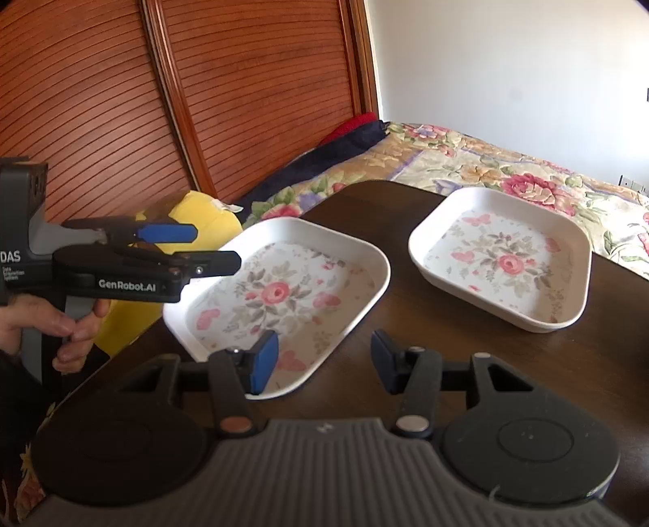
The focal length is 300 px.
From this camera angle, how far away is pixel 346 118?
41.14 inches

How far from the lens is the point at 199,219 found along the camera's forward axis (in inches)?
20.02

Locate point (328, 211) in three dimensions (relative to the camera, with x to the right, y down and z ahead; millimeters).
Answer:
(1, -60, 317)

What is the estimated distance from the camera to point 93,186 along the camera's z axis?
20.27 inches

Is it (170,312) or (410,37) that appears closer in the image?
(170,312)

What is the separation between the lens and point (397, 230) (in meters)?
0.272

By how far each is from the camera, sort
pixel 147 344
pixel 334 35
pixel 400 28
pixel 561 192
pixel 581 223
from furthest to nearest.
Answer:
pixel 400 28, pixel 334 35, pixel 561 192, pixel 581 223, pixel 147 344

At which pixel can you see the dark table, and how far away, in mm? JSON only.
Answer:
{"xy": [527, 356], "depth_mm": 155}

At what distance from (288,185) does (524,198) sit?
27.09 inches

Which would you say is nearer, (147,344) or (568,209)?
(147,344)

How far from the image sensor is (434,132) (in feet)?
3.619

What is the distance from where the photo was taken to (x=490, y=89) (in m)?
1.398

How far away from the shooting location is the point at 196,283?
0.236m

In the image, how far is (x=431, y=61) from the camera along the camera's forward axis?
1.507m

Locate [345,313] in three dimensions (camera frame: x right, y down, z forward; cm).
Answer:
(1.2, 3.2, 20.6)

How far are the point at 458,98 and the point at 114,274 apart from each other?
6.674ft

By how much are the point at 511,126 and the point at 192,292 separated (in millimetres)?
1957

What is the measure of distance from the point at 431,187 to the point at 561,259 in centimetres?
64.8
